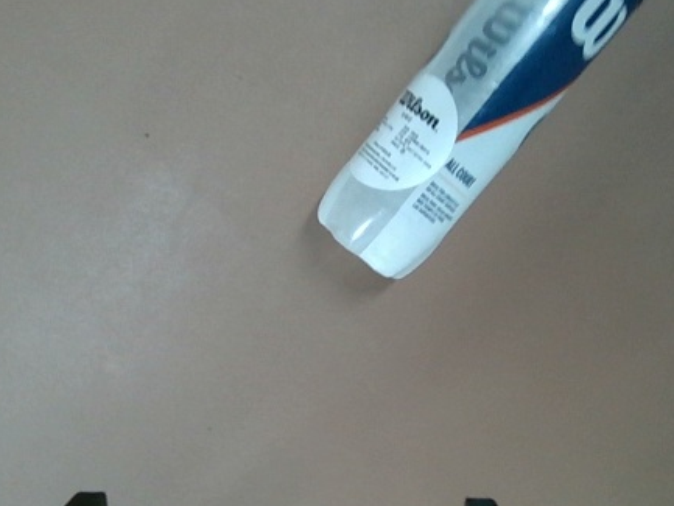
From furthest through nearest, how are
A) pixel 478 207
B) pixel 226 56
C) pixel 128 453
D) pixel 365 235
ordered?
pixel 128 453 → pixel 478 207 → pixel 226 56 → pixel 365 235

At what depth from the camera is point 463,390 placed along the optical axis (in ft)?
1.460

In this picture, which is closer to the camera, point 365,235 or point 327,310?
point 365,235

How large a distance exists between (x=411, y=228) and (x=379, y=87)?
106 millimetres

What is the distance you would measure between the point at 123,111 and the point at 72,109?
0.108ft

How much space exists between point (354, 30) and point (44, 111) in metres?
0.203

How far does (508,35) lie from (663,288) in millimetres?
227

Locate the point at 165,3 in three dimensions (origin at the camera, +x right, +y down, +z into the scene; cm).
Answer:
(-10.5, -15.2, 37.9)

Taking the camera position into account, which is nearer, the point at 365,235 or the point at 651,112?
the point at 365,235

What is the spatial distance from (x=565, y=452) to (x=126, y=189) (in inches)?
14.91

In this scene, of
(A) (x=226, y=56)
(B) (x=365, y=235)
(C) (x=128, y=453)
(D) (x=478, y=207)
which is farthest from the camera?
(C) (x=128, y=453)

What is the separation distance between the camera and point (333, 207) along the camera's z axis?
359mm

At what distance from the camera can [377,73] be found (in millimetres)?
394

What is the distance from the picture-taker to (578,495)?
470mm

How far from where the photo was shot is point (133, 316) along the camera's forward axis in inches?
16.62

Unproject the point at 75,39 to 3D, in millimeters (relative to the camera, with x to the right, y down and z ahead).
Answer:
(-162, -132, 381)

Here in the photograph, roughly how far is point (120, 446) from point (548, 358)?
0.328 metres

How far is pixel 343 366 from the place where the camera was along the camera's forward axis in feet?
1.434

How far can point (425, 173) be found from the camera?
336 mm

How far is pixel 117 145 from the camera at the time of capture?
39.6 centimetres

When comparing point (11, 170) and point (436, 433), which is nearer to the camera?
point (11, 170)

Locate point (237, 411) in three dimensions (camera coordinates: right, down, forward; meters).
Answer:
(-0.075, 0.119, 0.442)

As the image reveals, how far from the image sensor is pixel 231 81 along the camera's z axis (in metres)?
0.391
